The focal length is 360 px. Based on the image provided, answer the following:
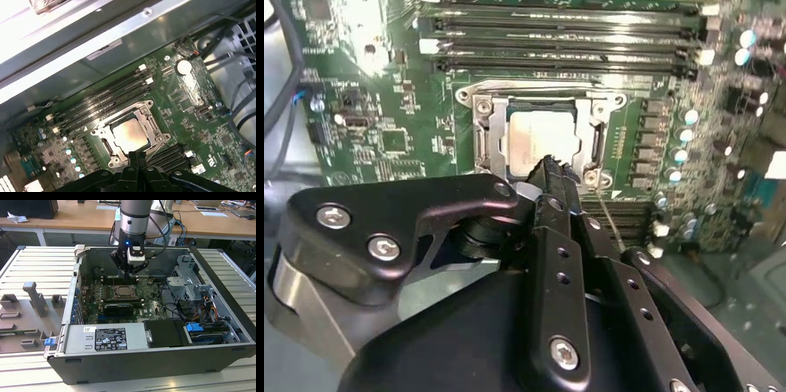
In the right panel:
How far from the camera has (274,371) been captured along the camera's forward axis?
18.2 centimetres

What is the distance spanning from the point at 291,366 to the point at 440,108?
16.4 centimetres

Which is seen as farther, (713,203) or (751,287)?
(713,203)

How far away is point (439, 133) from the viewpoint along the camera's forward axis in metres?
0.223

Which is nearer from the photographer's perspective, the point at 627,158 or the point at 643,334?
the point at 643,334

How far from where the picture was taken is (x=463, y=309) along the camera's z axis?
0.229ft

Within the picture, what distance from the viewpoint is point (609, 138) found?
0.746ft

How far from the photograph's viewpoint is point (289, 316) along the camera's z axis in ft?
0.245

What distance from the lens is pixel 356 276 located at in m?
0.065

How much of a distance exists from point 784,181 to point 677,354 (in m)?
0.212

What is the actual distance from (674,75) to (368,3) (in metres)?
0.175

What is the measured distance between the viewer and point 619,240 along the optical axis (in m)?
0.261

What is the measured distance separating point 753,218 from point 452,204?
9.14 inches

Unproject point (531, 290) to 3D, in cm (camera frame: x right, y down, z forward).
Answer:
(0.1, 2.1, 7.7)

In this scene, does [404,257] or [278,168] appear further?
[278,168]

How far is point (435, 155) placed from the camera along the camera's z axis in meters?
0.230

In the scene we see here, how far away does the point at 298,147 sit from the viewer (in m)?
0.238

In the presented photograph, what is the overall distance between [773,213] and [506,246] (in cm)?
21.5

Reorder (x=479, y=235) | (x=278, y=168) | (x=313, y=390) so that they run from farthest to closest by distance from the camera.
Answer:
(x=278, y=168), (x=313, y=390), (x=479, y=235)

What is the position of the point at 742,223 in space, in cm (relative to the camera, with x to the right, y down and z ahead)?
(15.5, 1.9, 24.7)

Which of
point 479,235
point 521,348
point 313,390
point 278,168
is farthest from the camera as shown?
point 278,168

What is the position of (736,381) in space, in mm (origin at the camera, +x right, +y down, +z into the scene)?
(48, 42, 78)

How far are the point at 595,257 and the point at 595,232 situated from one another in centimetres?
1.9
